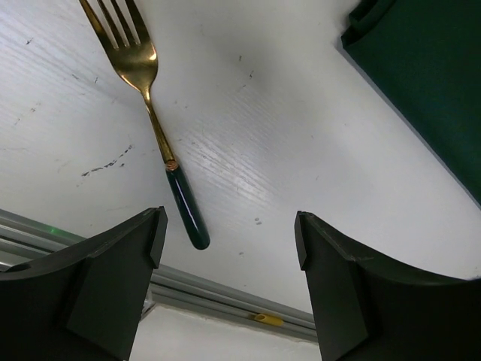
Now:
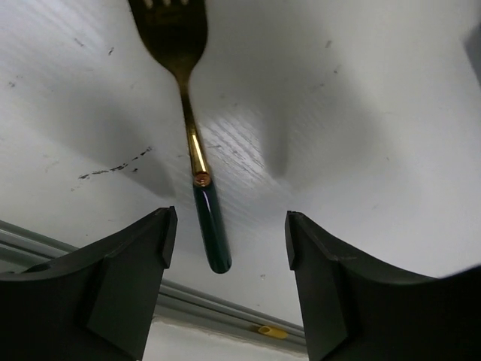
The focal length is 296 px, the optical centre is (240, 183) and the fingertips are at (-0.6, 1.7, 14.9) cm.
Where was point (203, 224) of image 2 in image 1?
[179, 204]
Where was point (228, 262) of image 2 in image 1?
[207, 239]
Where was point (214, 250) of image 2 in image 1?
[192, 227]
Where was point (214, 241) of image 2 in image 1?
[190, 218]
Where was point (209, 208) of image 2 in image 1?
[179, 189]
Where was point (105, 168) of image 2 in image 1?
[100, 165]
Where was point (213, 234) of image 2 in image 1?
[187, 212]
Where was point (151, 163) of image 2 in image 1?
[133, 158]
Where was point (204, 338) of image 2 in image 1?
[201, 322]
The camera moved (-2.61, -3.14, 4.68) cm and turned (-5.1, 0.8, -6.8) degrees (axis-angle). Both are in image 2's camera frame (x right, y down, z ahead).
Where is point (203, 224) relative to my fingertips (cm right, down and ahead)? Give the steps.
In image 1: (179, 204)
Lens distortion: small
Without the rotation = (179, 204) rotated by (5.1, -0.8, 6.8) degrees = (174, 170)
Parallax in y = 170 - 224 = -54 px
Pixels from centre = 170 - 183 = -13 px
Depth = (focal length * move down - pixels from centre * move ahead) / parallax = (296 * (-3.14) - (-13) * 4.68) / (-54) = (-929.44 - (-60.84)) / (-54) = -868.6 / (-54) = 16.1 cm
Right of the camera = (x - centre x) * depth / focal length = (203 - 240) * 16.1 / 296 = -2.0 cm
Down from the camera = (y - centre y) * depth / focal length = (224 - 183) * 16.1 / 296 = 2.2 cm
Offset = (right, down, depth) - fingertips = (-2.0, 2.2, 16.1) - (-0.6, 1.7, 14.9) = (-1.4, 0.5, 1.2) cm
Is that point where the fingertips would close? maybe
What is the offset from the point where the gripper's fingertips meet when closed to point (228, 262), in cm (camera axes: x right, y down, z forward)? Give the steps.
In image 1: (207, 239)
Lens distortion: small
Without the rotation = (207, 239) rotated by (5.1, -0.8, 6.8) degrees = (198, 208)
Parallax in y = 208 - 262 = -54 px
Pixels from centre = 208 - 183 = 25 px
Depth = (focal length * move down - pixels from centre * move ahead) / parallax = (296 * (-3.14) - 25 * 4.68) / (-54) = (-929.44 - 117) / (-54) = -1046.44 / (-54) = 19.4 cm
Right of the camera = (x - centre x) * depth / focal length = (228 - 240) * 19.4 / 296 = -0.8 cm
Down from the camera = (y - centre y) * depth / focal length = (262 - 183) * 19.4 / 296 = 5.2 cm
Offset = (right, down, depth) - fingertips = (-0.8, 5.2, 19.4) - (-0.6, 1.7, 14.9) = (-0.2, 3.5, 4.5) cm
Is that point where the fingertips would close? no
